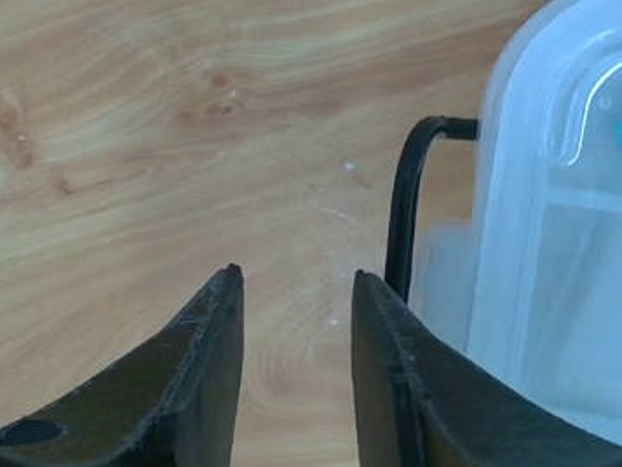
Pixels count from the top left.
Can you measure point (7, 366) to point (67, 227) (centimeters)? 7
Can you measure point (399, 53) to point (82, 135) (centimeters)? 13
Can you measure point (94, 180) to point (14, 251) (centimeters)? 5
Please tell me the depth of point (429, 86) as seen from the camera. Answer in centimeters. 26
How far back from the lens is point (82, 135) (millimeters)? 295
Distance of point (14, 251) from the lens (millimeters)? 310
